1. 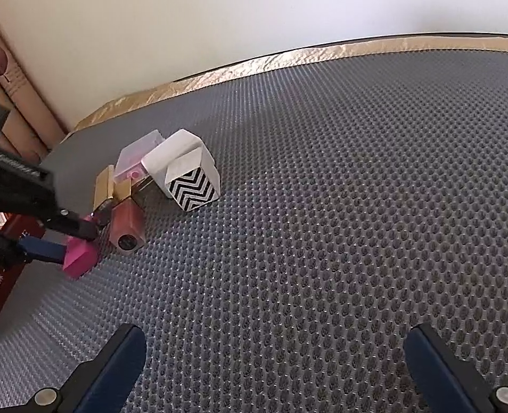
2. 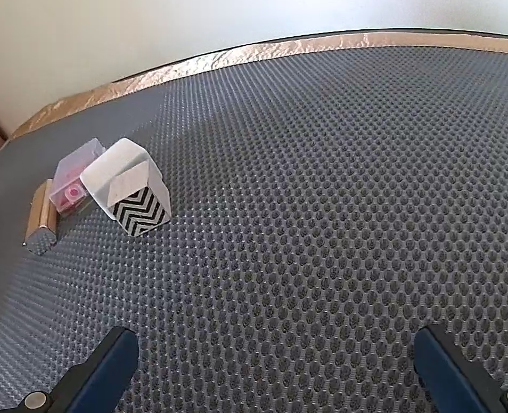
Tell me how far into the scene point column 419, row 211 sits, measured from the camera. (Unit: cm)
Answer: Estimated at 14.7cm.
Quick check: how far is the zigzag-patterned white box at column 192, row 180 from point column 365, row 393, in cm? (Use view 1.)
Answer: Estimated: 17.2cm.
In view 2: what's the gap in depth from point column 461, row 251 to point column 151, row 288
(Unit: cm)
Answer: Just about 4.3cm.
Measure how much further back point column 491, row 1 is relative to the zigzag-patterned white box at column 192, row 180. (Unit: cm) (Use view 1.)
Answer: My estimate is 3.8cm.
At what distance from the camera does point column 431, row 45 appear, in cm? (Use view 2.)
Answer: 27.2cm, roughly.
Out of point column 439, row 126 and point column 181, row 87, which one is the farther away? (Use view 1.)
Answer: It would be point column 181, row 87.
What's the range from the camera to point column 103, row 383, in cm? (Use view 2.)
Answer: Looks like 7.9cm.
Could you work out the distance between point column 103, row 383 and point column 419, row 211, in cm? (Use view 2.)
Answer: Approximately 15.2cm.
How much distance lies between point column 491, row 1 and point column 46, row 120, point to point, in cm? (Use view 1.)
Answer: 114.8cm or so.
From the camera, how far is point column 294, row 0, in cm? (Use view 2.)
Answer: About 35.9cm.
